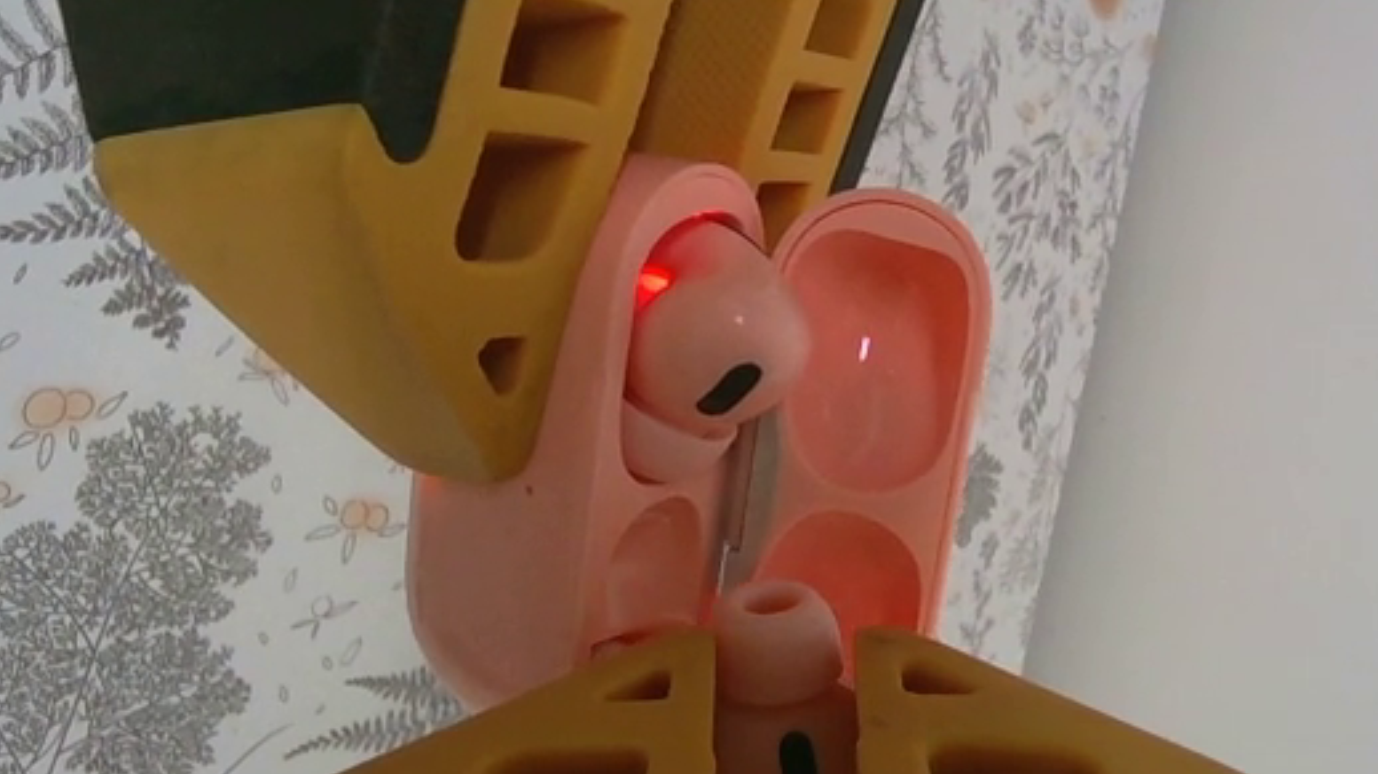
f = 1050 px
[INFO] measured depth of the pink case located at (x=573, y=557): 9.1cm
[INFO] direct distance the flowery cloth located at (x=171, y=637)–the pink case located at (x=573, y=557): 28.9cm
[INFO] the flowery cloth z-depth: 31.4cm
